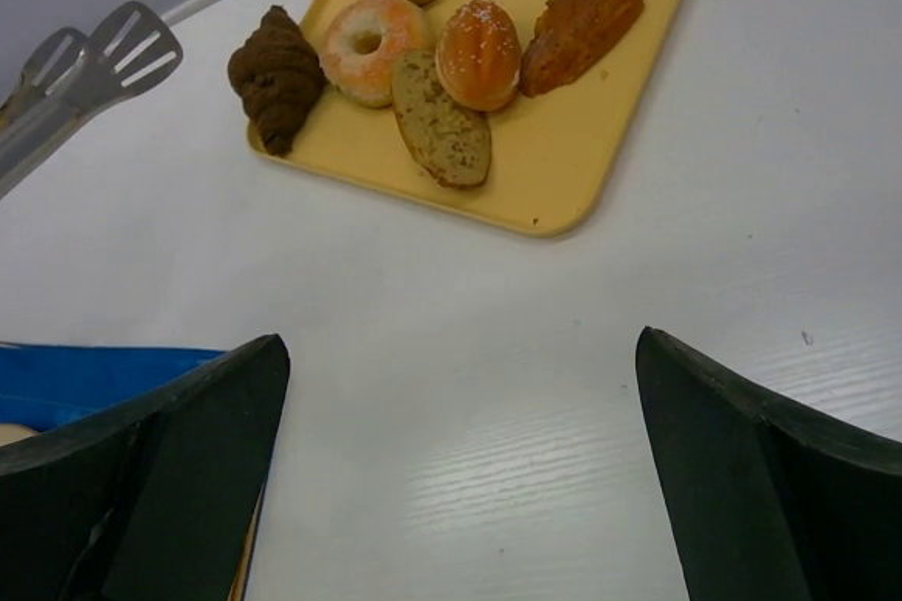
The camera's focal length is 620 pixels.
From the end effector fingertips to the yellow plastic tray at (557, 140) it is 25.8 centimeters.
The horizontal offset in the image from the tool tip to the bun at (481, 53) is 0.6 centimeters to the right.
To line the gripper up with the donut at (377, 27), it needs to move 6.8 centimeters to the left.
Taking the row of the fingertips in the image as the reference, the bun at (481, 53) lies above it.
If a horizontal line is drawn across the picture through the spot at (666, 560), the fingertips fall above it.
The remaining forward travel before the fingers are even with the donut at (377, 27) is 33.0 centimeters.
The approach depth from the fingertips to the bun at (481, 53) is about 25.6 centimeters.
